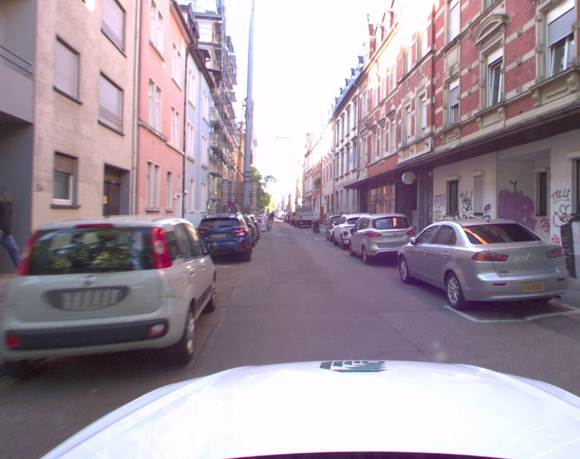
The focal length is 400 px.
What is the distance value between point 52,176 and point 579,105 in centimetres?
1157

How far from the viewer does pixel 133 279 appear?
399 cm

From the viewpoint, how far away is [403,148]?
20.1m

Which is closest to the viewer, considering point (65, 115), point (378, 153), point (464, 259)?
point (464, 259)

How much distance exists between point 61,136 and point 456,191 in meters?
12.6

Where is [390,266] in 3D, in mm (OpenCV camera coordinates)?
(3203, 1136, 12249)

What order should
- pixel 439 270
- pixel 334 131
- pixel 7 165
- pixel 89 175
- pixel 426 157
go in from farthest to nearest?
pixel 334 131 → pixel 426 157 → pixel 89 175 → pixel 7 165 → pixel 439 270

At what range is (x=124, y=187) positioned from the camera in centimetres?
1564

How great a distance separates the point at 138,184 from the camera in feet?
53.0

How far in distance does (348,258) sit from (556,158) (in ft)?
23.7

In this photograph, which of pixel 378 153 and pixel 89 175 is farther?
pixel 378 153

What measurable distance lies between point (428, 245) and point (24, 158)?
8.85m

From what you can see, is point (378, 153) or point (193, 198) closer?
point (378, 153)

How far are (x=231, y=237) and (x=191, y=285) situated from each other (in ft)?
27.5

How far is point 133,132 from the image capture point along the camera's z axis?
15692 millimetres

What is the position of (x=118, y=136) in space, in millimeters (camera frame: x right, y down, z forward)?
(-5684, -3158, 14405)

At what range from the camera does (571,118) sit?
24.1 feet

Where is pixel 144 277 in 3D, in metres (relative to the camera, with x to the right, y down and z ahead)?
(-1.33, 0.44, 4.03)

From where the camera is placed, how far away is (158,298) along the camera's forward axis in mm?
4034

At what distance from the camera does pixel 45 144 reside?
9990 mm

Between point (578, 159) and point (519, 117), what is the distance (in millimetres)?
2592

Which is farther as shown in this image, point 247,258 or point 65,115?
point 247,258

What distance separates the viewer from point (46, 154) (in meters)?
10.0
